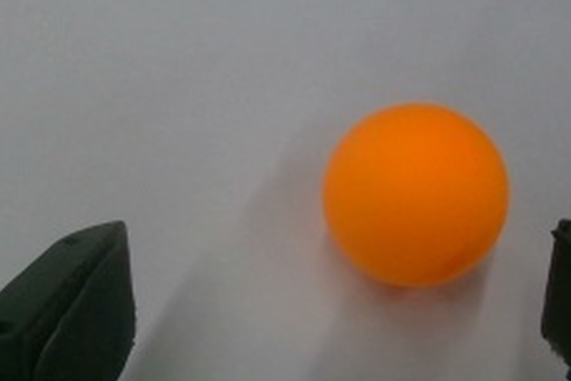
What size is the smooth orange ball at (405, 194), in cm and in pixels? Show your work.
Actual span ≈ 3.7 cm
Edges: (324, 194), (507, 194)
Span in pixels = 507 - 324 = 183 px
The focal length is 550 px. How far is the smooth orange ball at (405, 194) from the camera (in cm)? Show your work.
Depth = focal length · actual span / span in pixels = 550 · 3.7 / 183 = 11.1 cm
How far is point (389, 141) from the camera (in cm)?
10.8
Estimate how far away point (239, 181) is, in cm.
14.5
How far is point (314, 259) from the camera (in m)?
0.13
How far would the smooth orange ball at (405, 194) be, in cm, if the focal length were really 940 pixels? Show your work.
Depth = focal length · actual span / span in pixels = 940 · 3.7 / 183 = 19.0 cm
